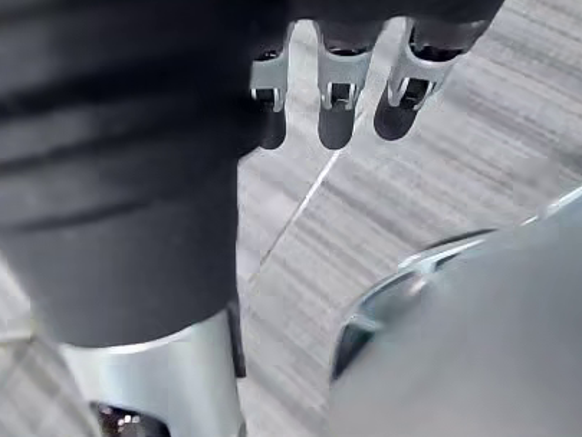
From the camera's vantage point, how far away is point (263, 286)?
680 mm

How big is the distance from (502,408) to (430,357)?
0.024m

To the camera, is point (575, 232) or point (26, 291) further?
point (575, 232)

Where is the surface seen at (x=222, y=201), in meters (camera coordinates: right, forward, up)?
(-0.010, 0.062, 0.002)

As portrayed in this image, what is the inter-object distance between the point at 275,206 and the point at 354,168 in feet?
0.446

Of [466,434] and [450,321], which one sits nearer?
[466,434]

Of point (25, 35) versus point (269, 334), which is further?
point (269, 334)

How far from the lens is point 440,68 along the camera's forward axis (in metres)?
0.141

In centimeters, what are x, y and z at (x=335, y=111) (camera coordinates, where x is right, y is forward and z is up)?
(1.9, 18.8, 4.5)

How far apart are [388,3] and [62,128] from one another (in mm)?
59

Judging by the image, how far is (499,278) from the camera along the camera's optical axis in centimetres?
12.6

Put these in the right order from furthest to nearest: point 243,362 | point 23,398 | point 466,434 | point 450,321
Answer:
point 23,398 > point 450,321 > point 466,434 > point 243,362

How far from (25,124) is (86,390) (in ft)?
0.138

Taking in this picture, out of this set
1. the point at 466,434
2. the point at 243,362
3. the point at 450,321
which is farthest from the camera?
the point at 450,321

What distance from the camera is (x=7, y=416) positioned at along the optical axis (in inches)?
32.39

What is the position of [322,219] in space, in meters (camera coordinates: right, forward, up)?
(0.047, 0.662, -0.001)

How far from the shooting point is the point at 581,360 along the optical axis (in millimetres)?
98

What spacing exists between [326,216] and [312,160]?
3.61 inches

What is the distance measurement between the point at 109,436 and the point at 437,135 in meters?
0.622

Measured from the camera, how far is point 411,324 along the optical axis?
0.140m

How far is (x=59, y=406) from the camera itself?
0.782 m

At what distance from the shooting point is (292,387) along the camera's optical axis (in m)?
0.642

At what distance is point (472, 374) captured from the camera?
0.110 metres
